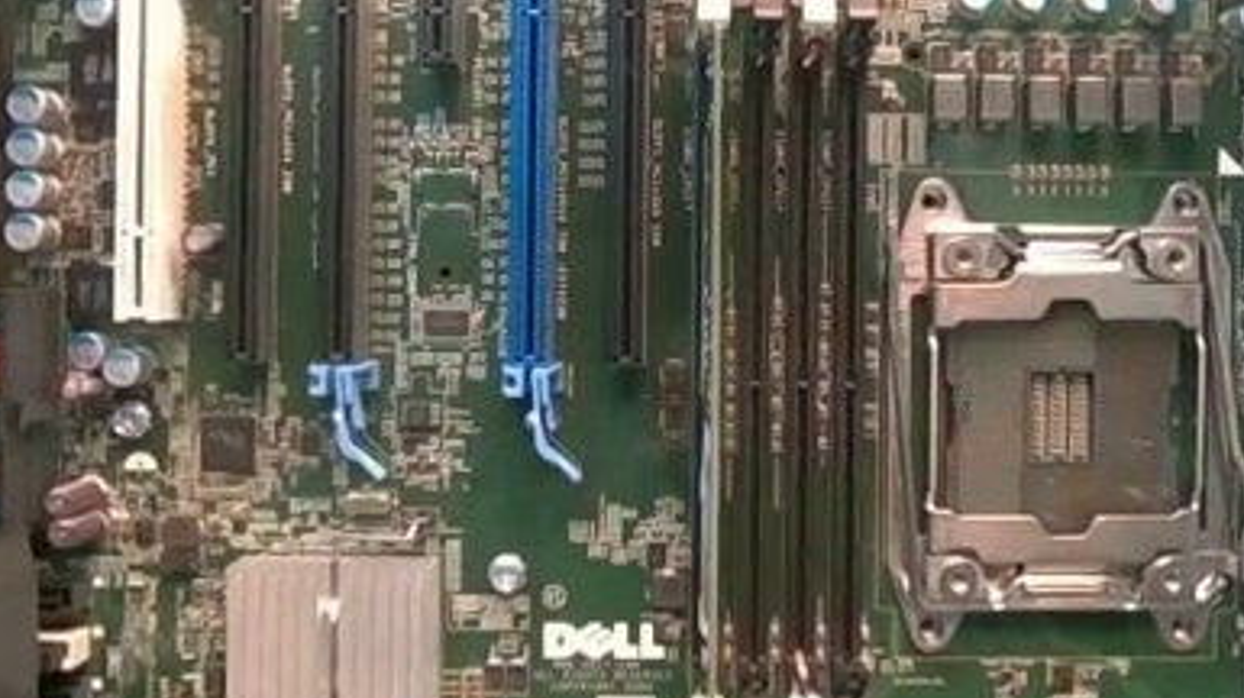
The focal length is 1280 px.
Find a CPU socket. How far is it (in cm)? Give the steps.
Pixel: (1054, 483)
Endpoints: (1059, 227), (1059, 609)
Apparent span = 609 - 227 = 382 px
Physical span ~ 8.4 cm
Depth = focal length * physical span / apparent span = 1280 * 8.4 / 382 = 28.1 cm
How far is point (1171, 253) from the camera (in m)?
0.280
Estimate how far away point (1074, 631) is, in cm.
28.3
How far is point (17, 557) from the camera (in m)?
0.251
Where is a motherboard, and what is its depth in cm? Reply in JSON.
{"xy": [780, 231], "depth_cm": 28.2}
